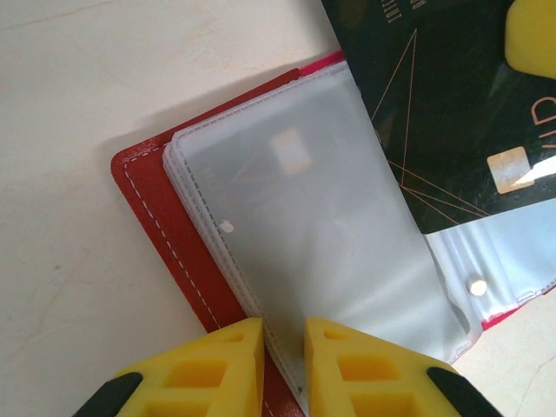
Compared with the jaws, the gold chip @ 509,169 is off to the right.
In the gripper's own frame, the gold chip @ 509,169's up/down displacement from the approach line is 4.3 cm up.
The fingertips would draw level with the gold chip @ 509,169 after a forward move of 1.3 cm.
